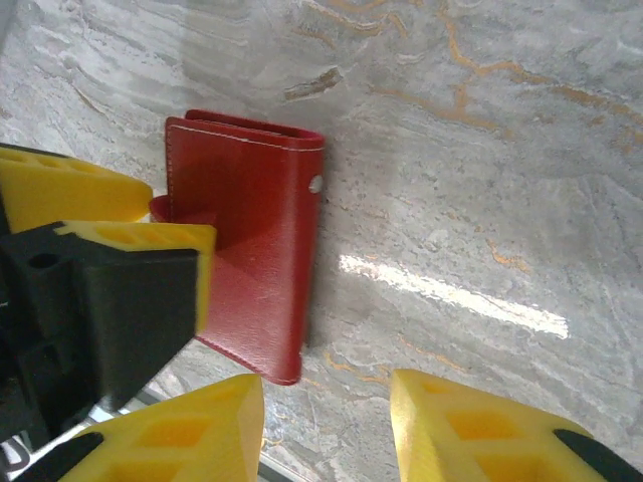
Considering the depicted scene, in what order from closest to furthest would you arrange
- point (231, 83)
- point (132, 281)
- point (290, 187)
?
1. point (132, 281)
2. point (290, 187)
3. point (231, 83)

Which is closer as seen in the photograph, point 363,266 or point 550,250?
point 550,250

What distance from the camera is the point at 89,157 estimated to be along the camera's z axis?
219mm

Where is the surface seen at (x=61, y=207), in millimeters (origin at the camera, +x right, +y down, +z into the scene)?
(-103, -13, 153)

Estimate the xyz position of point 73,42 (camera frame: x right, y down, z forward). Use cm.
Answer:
(-12.7, -10.1, 19.8)

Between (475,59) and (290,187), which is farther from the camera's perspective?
(290,187)

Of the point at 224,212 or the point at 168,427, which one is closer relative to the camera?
the point at 168,427

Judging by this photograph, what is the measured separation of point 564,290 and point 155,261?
0.405 feet

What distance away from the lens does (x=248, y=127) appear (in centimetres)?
15.3

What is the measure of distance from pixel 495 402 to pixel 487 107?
0.085 metres

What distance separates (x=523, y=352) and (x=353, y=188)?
8.3cm

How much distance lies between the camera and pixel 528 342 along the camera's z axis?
131 millimetres

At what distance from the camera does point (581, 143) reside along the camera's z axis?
10.8cm

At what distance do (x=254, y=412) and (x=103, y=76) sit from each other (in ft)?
0.614

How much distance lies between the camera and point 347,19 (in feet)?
0.423

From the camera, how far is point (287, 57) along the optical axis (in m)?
0.143

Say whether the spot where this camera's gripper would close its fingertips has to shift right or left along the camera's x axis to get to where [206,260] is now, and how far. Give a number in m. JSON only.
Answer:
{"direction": "left", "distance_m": 0.040}

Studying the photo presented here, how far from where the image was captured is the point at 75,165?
0.161 m

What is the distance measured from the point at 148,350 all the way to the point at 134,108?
125mm

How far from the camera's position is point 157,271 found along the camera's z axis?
0.113 metres

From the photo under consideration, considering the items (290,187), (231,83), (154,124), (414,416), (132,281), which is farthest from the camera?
(154,124)

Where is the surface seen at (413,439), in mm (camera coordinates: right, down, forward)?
(17, 36, 72)

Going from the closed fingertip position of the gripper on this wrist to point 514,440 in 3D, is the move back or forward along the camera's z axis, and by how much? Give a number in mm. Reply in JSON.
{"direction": "back", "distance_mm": 32}

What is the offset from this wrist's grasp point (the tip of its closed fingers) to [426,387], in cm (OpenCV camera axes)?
(2.0, -0.6, -1.3)

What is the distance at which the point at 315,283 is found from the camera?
0.168m

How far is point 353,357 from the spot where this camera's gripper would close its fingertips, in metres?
0.079

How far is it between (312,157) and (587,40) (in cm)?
8.3
